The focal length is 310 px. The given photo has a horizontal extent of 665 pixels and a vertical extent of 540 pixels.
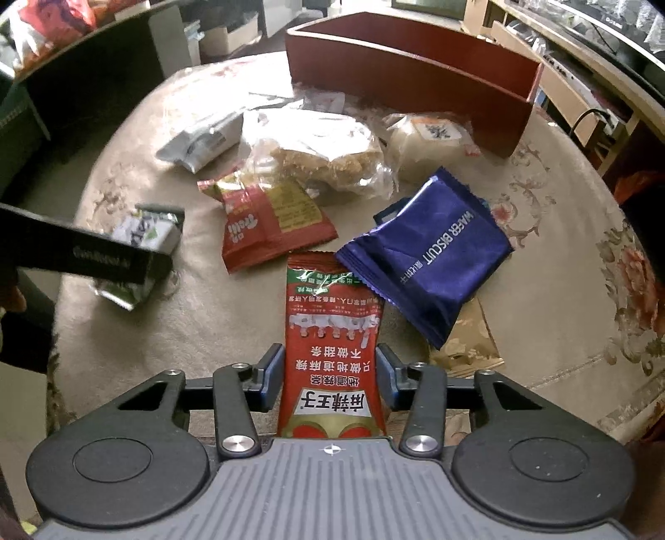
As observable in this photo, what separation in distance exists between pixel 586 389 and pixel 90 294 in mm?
368

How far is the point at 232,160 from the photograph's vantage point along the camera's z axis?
0.250 meters

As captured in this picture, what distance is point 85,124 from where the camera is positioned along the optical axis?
61.6cm

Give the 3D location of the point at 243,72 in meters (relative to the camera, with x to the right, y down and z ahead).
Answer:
(-0.122, -0.292, 0.349)

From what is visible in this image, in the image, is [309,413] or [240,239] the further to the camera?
[240,239]

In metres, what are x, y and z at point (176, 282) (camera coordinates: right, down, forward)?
(-0.105, 0.001, 0.192)

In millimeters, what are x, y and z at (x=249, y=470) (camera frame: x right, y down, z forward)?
(-15, 35, 48)

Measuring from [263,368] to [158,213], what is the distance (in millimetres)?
161

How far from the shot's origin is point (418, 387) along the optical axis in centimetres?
8.2

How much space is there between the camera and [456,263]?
0.167 meters

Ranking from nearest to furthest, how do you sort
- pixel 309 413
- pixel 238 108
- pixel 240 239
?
pixel 309 413 < pixel 240 239 < pixel 238 108

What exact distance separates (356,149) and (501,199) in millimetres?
130

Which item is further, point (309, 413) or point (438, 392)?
point (309, 413)

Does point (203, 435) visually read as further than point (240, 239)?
No

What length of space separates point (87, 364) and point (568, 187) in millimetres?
442

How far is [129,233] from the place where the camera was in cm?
18.6

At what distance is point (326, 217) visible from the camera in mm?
211

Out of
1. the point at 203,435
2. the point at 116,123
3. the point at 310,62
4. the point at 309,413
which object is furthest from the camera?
the point at 116,123

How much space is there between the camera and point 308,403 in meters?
0.121

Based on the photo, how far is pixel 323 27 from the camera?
0.305 meters

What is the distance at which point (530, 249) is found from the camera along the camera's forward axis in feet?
0.663

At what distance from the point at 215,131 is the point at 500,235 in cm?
24.4

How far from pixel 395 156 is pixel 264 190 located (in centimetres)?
9.9
